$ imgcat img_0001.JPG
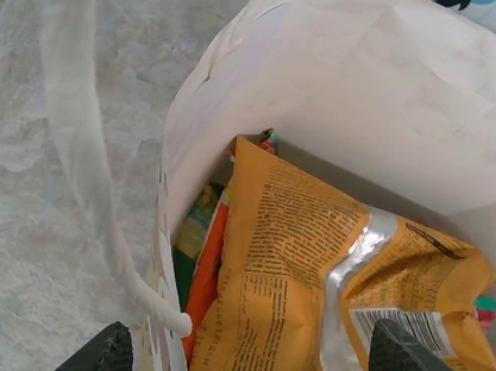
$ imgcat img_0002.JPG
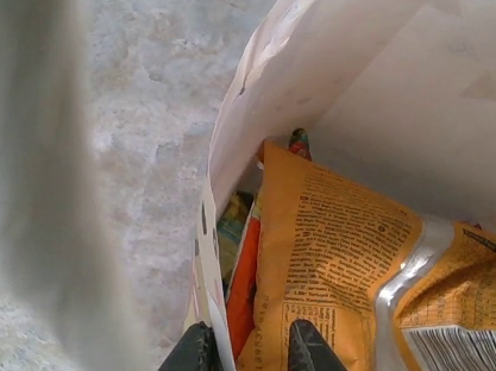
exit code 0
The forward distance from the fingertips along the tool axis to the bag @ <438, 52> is 8 centimetres.
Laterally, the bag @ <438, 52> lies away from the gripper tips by 6 centimetres to the right.
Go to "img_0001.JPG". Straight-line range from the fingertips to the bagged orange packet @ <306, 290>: 11 centimetres.
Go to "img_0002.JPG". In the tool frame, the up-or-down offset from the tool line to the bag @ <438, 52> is 4 centimetres up.
